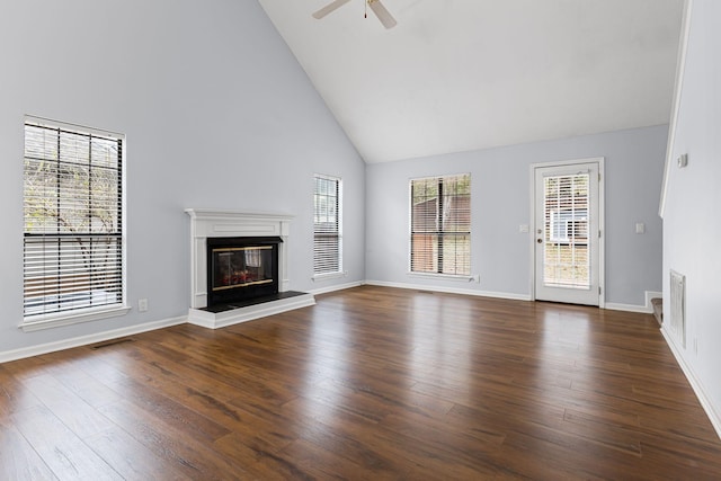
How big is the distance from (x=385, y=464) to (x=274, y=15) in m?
5.93

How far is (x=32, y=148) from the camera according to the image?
3496 millimetres

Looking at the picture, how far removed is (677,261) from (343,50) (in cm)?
488

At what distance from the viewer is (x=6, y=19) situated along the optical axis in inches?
129

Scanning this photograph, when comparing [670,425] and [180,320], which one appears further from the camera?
[180,320]

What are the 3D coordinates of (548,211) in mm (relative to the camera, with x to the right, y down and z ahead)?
(2893, -452, 5941)

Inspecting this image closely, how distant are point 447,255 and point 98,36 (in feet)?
18.9

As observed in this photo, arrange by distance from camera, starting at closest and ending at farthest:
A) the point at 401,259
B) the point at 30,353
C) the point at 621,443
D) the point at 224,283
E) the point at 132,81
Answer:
the point at 621,443 → the point at 30,353 → the point at 132,81 → the point at 224,283 → the point at 401,259

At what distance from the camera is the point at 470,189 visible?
22.0 ft

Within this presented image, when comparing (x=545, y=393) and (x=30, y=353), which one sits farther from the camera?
(x=30, y=353)

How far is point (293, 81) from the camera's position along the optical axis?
612 cm

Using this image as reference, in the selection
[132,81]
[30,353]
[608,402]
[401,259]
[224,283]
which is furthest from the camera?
[401,259]

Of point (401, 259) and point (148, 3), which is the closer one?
point (148, 3)

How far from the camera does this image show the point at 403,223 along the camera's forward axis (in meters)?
7.48

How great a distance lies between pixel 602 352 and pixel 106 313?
4.85 metres

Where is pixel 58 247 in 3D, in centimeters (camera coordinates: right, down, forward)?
(-287, 6, 365)

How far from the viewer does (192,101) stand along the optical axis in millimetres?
4688

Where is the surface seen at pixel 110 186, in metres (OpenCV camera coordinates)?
(-2.63, -0.57, 4.05)

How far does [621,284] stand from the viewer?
5406 mm

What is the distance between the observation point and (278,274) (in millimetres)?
5918

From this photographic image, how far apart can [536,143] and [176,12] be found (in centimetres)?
528

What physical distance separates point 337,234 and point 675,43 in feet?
17.6

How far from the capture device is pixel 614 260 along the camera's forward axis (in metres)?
5.44
